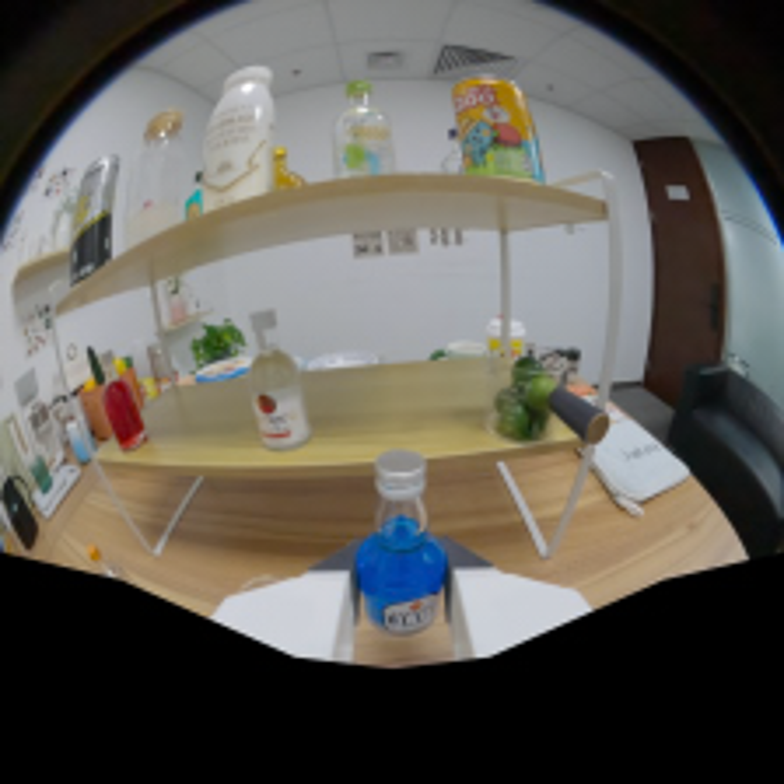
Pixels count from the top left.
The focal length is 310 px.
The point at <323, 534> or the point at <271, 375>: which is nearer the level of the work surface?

the point at <323, 534>

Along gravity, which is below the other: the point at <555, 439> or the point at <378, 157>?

the point at <555, 439>

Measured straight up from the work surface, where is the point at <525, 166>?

0.344 m

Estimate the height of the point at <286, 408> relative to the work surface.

0.195 m

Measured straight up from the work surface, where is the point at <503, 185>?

0.326 m

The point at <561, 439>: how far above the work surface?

0.161 m

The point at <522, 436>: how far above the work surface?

0.167 m

